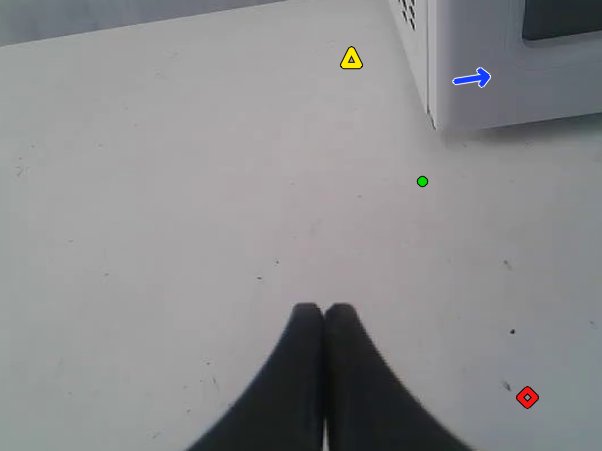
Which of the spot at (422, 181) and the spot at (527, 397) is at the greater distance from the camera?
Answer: Between the spot at (422, 181) and the spot at (527, 397), the more distant from the lens is the spot at (422, 181).
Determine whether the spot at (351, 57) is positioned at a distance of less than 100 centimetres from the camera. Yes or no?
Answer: Yes
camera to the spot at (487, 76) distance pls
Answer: In camera coordinates, the spot at (487, 76) has a depth of 38.7 centimetres.
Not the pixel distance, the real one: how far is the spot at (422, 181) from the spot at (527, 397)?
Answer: In the real scene, the spot at (422, 181) and the spot at (527, 397) are separated by 18.2 centimetres, point to point.
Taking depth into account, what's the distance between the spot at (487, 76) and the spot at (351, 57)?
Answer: distance from the spot at (487, 76) to the spot at (351, 57) is roughly 21.1 centimetres
